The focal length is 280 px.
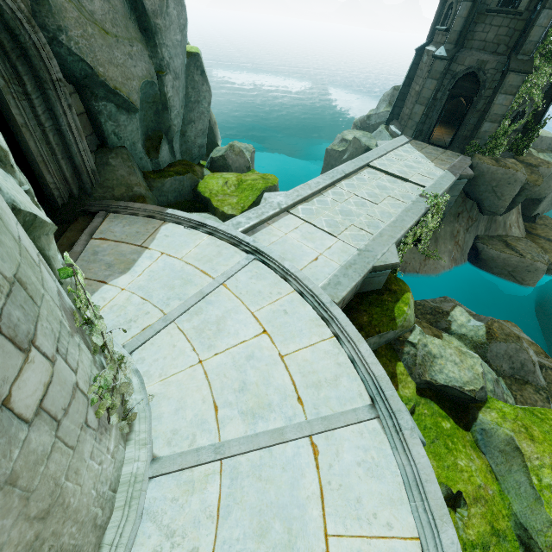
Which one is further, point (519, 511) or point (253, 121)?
point (253, 121)

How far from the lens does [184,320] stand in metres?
5.81

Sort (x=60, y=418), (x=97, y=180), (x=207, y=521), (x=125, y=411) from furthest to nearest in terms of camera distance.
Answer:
(x=97, y=180) > (x=125, y=411) > (x=207, y=521) > (x=60, y=418)

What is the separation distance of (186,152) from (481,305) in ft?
60.1

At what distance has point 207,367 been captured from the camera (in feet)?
16.8

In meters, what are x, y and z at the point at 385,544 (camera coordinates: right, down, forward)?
(1.44, 3.53, 3.62)

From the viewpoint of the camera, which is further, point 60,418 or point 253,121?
point 253,121

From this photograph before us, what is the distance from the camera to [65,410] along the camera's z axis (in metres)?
2.53

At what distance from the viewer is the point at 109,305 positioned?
5.89 meters

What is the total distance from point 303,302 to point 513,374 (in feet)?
29.1

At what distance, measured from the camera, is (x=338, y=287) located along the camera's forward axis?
6.75m

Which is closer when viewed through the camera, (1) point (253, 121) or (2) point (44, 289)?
(2) point (44, 289)

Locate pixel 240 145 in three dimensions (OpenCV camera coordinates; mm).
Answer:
(-1814, -6621, 13984)

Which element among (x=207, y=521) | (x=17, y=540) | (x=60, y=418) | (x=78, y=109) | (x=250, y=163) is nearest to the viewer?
(x=17, y=540)

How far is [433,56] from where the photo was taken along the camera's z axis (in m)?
14.3

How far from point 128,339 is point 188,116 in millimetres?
9558

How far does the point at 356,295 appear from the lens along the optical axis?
27.1 feet

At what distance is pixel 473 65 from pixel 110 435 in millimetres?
19875

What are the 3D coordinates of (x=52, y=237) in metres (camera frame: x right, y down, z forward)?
(-3.02, -0.52, 3.73)

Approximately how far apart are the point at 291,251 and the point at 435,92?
46.4ft

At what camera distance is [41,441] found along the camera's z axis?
7.26 ft

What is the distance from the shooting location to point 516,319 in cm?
1709

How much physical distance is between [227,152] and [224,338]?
9594 millimetres
